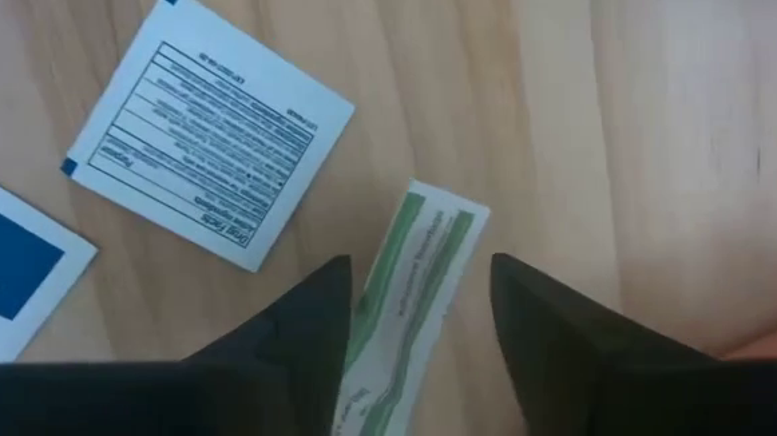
How much jaw opening does the white printed packet require? No need to be exact. Reply in plain English.
Answer:
Around 0.05m across.
How far apart are the white printed packet at (207,142) and the green-striped strip at (412,282) in real space, point to point? No need to be exact. Reply in plain English.
Answer:
0.06m or so.
